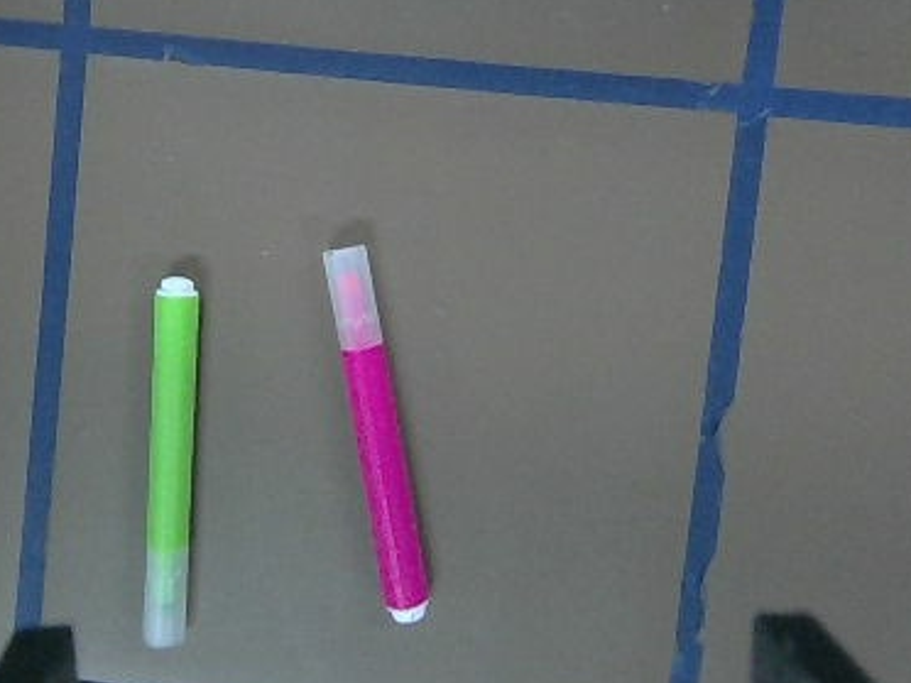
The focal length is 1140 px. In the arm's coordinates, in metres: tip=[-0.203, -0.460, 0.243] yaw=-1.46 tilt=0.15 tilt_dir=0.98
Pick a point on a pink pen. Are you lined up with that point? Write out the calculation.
Pink pen: at (371, 385)
Going straight down, the gripper lands at: (440, 390)
Gap right in the image ~ -0.024 m
Gap up in the image ~ 0.003 m
Image right, in the arm's axes = (cos(yaw), sin(yaw)) = (cos(-1.46), sin(-1.46)) = (0.111, -0.994)
Image up, in the arm's axes = (-sin(yaw), cos(yaw)) = (0.994, 0.111)
Move = gap right * image right + gap up * image up = -0.024 * (0.111, -0.994) + 0.003 * (0.994, 0.111) = (0.000, 0.024) m
Target = tip + move = (-0.203, -0.460) + (0.000, 0.024) = (-0.203, -0.436) m
Distance to move = sqrt(0.000**2 + 0.024**2) = 0.024 m
Lined up (within 0.02 m)? 0.024 >= 0.02, so no
